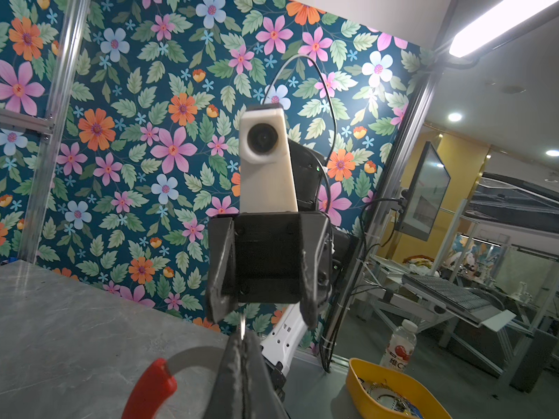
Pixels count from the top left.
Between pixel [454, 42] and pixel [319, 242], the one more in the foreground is pixel [319, 242].
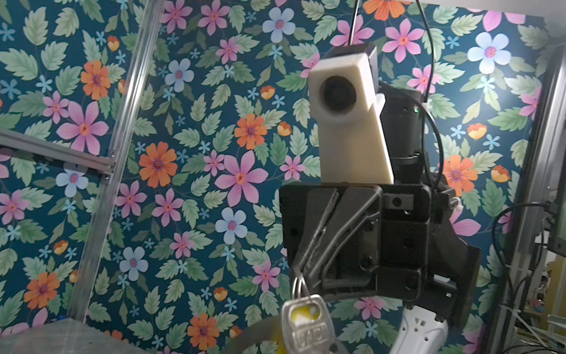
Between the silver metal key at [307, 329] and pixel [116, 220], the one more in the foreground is the silver metal key at [307, 329].
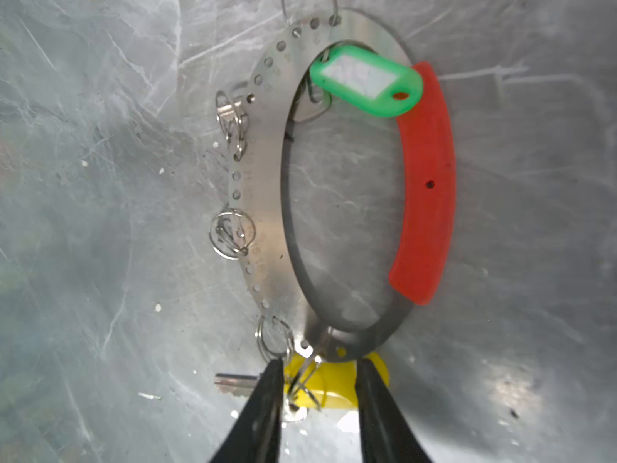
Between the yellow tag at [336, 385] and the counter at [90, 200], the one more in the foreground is the yellow tag.
